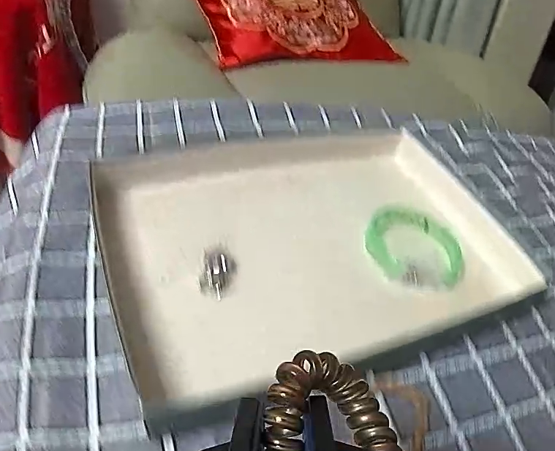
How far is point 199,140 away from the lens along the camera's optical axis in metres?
0.421

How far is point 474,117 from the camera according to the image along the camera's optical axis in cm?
81.3

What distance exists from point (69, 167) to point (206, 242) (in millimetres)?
153

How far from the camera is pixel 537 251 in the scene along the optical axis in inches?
14.40

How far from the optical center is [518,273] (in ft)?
1.034

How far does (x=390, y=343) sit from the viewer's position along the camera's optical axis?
0.225m

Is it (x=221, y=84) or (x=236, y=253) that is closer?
(x=236, y=253)

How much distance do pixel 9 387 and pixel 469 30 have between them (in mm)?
1372

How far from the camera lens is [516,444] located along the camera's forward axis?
217 mm

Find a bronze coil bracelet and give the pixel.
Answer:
(338, 417)

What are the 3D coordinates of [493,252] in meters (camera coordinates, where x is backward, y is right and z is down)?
(-0.339, 0.176, 0.018)

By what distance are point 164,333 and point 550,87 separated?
1841 mm

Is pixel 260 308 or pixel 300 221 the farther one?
pixel 300 221

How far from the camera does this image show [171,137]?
0.418 metres

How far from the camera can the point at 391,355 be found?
23.7 centimetres

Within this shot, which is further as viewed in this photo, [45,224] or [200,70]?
[200,70]

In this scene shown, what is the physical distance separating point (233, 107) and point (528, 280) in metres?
0.334

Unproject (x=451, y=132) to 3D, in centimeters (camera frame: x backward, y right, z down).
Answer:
(-51.4, 20.9, -11.8)
